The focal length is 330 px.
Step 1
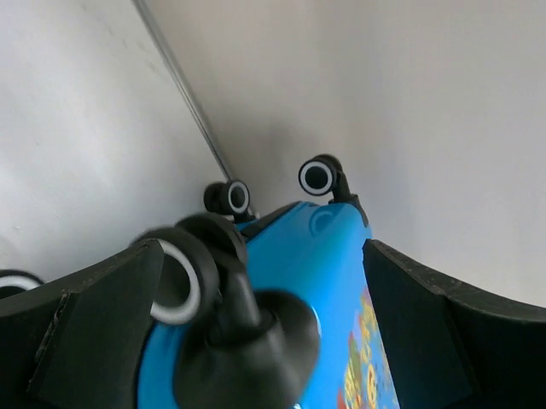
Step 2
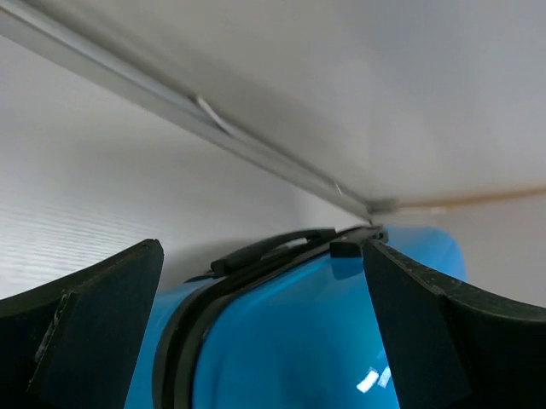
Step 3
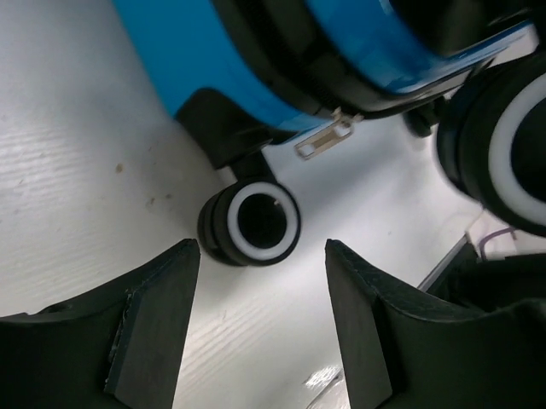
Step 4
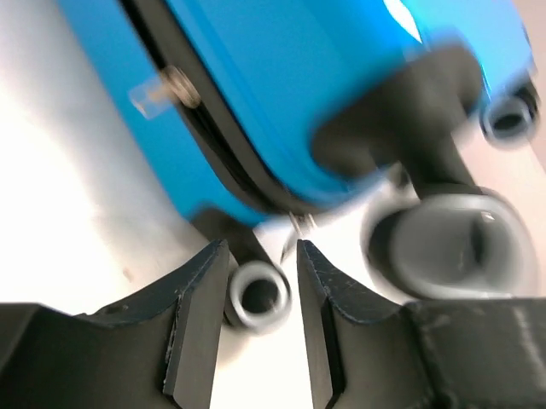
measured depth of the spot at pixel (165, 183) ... 10.2 inches
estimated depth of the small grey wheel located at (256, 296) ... 9.9 inches
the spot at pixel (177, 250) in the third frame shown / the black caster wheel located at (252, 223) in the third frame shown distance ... 3.6 inches
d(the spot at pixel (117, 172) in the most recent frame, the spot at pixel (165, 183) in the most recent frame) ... 1.8 inches
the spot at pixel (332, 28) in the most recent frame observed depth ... 5.5 inches
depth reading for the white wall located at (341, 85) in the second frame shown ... 14.7 inches
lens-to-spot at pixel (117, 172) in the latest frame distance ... 10.6 inches
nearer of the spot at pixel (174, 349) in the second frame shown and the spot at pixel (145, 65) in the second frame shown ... The spot at pixel (174, 349) in the second frame shown
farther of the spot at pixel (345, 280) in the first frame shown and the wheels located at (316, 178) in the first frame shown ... The wheels located at (316, 178) in the first frame shown
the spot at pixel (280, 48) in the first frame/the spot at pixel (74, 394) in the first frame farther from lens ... The spot at pixel (280, 48) in the first frame
